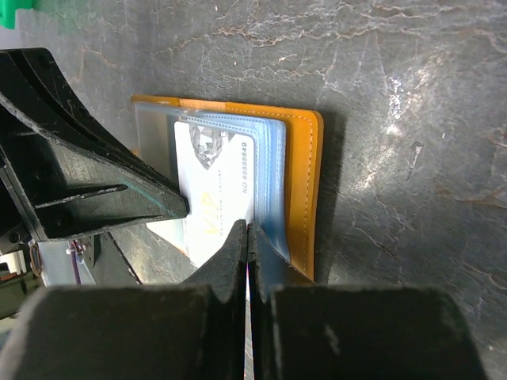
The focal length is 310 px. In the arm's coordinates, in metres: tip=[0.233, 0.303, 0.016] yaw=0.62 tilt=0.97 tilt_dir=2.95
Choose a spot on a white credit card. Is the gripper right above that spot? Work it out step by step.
White credit card: at (215, 158)
Spot straight below the gripper: (263, 222)
Offset right in the picture ~ -0.020 m
Offset up in the picture ~ 0.032 m
Picture right, in the arm's axes = (cos(yaw), sin(yaw)) = (cos(0.62), sin(0.62)) = (0.814, 0.581)
Picture up, in the arm's axes = (-sin(yaw), cos(yaw)) = (-0.581, 0.814)
Move = offset right * picture right + offset up * picture up = -0.020 * (0.814, 0.581) + 0.032 * (-0.581, 0.814) = (-0.035, 0.014) m
Target = tip + move = (0.233, 0.303) + (-0.035, 0.014) = (0.198, 0.317) m
Distance to move = sqrt((-0.035)**2 + 0.014**2) = 0.038 m
Lined up (within 0.02 m)? 0.038 >= 0.02, so no
